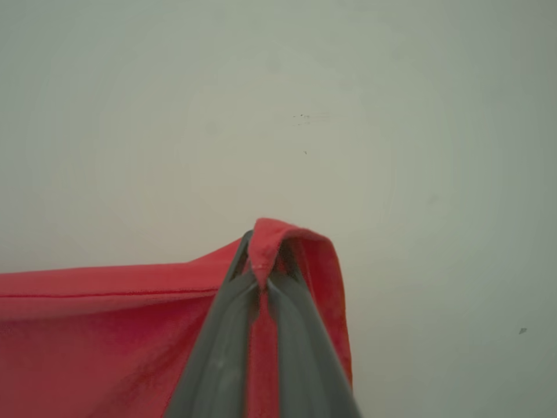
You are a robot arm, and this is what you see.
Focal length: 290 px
Find the depth of the spot at x=536, y=332.
Around 21.3 centimeters.

Find the depth of the spot at x=389, y=53.
Around 31.3 centimeters.

Find the depth of the spot at x=426, y=321.
Around 22.3 centimeters.

Find the depth of the spot at x=474, y=288.
Around 21.5 centimeters.

Find the depth of the spot at x=535, y=61.
Around 27.6 centimeters.

